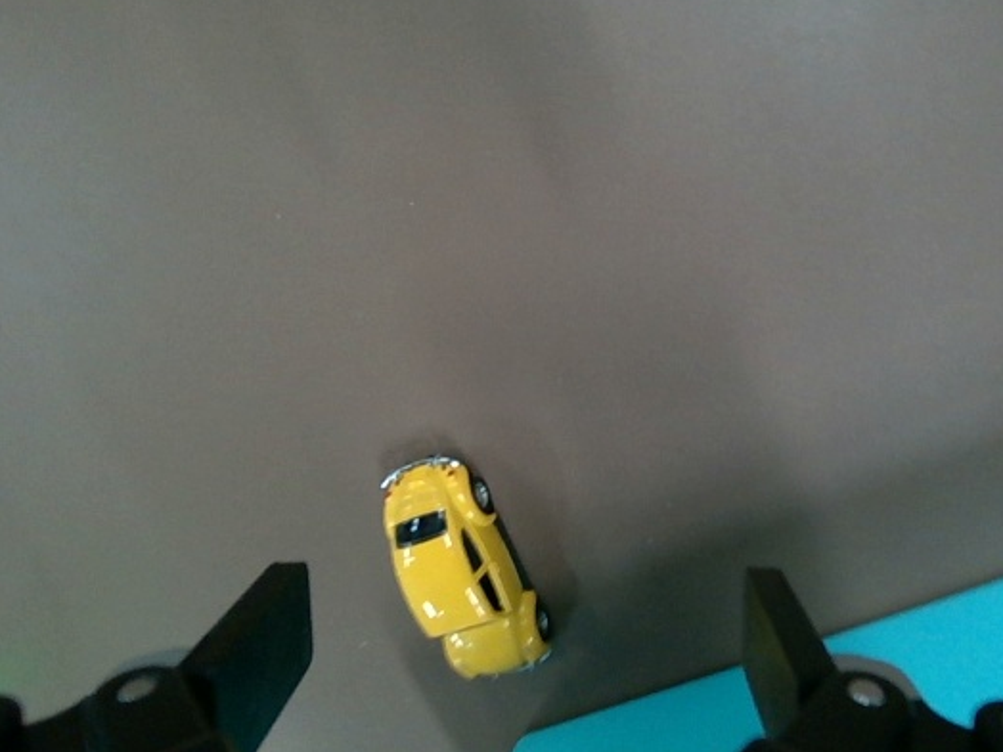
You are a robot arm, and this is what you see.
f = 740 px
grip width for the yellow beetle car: 0.051 m
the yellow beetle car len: 0.105 m
